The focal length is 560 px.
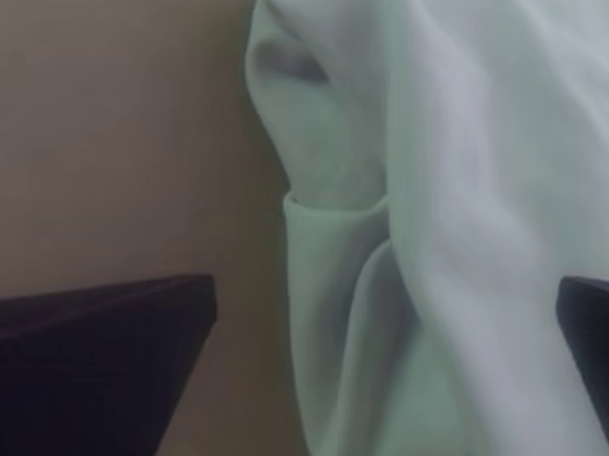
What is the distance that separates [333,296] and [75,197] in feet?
0.299

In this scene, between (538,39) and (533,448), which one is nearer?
(533,448)

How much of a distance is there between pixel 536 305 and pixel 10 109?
185 millimetres

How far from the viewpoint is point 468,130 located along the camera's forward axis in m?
0.167

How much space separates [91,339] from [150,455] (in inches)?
1.22

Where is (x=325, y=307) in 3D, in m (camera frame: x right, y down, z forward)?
(0.006, 0.025, 0.175)

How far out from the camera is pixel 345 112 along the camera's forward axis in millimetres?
183

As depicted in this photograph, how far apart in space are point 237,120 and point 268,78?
0.020 meters

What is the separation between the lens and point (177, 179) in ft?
0.625

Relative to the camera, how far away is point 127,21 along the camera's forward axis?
19.8 centimetres

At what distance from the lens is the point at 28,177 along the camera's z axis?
0.174m

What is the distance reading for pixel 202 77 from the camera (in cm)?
20.2

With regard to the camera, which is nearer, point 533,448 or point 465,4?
point 533,448

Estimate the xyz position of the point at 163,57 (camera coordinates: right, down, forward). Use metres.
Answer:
(-0.055, -0.062, 0.199)

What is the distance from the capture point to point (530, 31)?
19.0 cm

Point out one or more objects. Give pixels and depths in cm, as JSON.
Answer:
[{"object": "white fabric t-shirt", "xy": [570, 132], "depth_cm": 17.5}]

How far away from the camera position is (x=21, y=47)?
0.597 feet

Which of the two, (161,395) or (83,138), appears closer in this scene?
(161,395)
